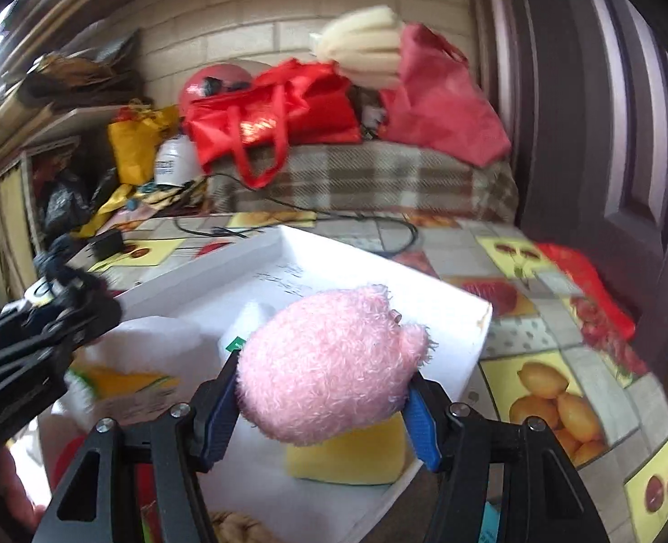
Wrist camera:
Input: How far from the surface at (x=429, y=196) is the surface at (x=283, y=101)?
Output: 0.366 metres
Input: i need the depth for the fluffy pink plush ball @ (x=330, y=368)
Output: 0.085 metres
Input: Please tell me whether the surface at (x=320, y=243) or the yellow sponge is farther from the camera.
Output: the surface at (x=320, y=243)
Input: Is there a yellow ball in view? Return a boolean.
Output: false
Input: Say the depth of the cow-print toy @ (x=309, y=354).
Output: not in this picture
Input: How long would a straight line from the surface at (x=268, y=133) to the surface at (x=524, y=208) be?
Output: 0.609 metres
